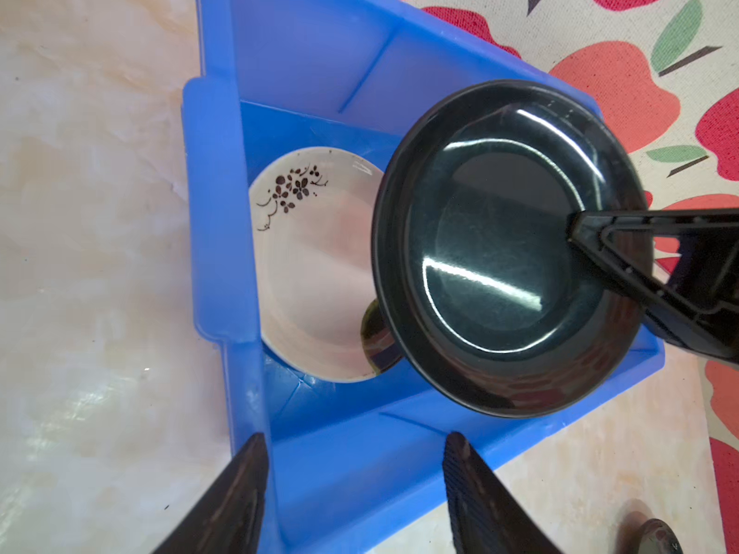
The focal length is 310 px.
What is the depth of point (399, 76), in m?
0.219
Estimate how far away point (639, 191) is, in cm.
17.0
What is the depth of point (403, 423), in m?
0.207
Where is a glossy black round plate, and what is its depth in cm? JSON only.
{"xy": [510, 326], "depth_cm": 16.8}
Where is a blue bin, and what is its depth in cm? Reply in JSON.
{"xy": [324, 70], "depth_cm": 20.6}
